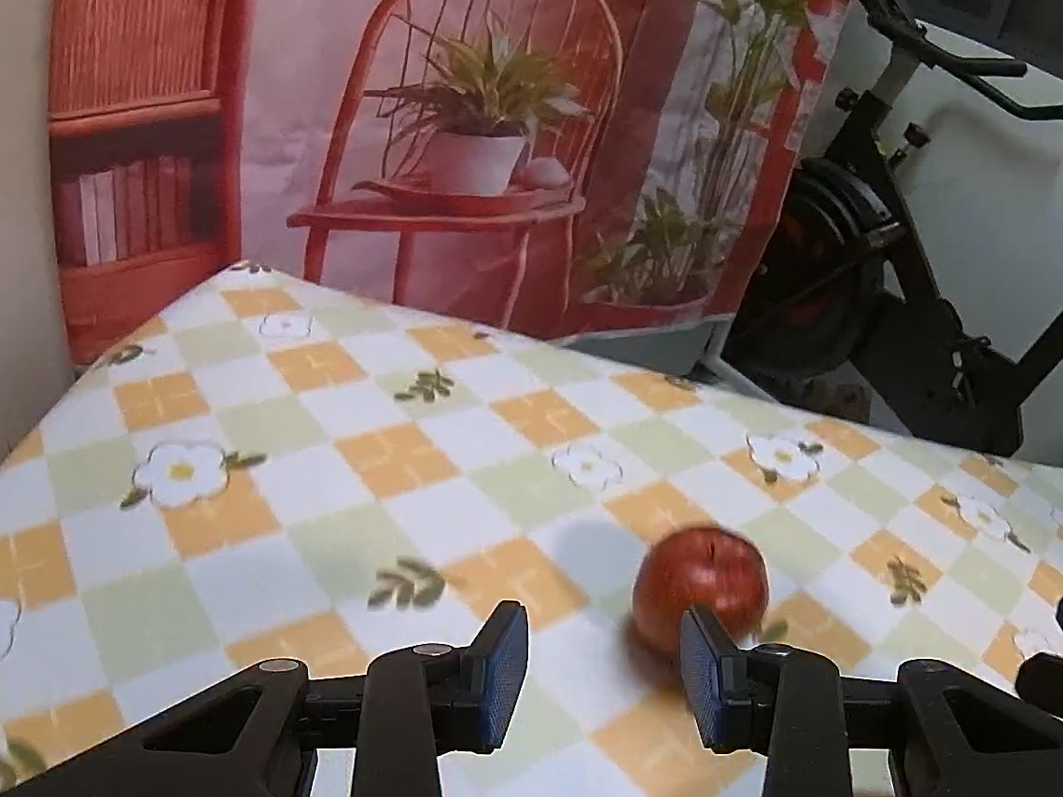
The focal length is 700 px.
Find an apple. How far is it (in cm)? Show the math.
Location: (709, 566)
Opposite edges: (632, 609), (765, 565)
Apparent size = √((765 - 632)² + (609 - 565)²) = 140 px
Actual size ≈ 6.4 cm
Distance = focal length × actual size / apparent size = 700 × 6.4 / 140 = 32.0 cm
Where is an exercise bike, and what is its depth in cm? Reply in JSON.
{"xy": [813, 310], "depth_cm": 142.2}
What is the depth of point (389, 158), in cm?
76.7
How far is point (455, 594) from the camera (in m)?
0.324
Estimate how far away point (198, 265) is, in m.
0.671
